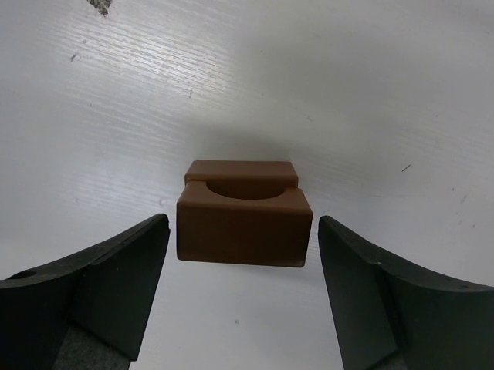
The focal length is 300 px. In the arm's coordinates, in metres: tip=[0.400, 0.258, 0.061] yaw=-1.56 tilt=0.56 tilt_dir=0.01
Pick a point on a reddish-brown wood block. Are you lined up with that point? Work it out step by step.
Reddish-brown wood block: at (244, 212)
Going straight down, the gripper lands at: (241, 221)
Gap right in the picture: about 0.002 m
Gap up in the picture: about 0.012 m
Picture right, in the arm's axes = (cos(yaw), sin(yaw)) = (cos(-1.56), sin(-1.56)) = (0.011, -1.000)
Picture up, in the arm's axes = (-sin(yaw), cos(yaw)) = (1.000, 0.011)
Move = gap right * picture right + gap up * picture up = 0.002 * (0.011, -1.000) + 0.012 * (1.000, 0.011) = (0.012, -0.002) m
New position = tip + move = (0.400, 0.258) + (0.012, -0.002) = (0.412, 0.256) m
Length of the move = sqrt(0.012^2 + (-0.002)^2) = 0.012 m
Lined up (within 0.02 m)? 0.012 < 0.02, so yes
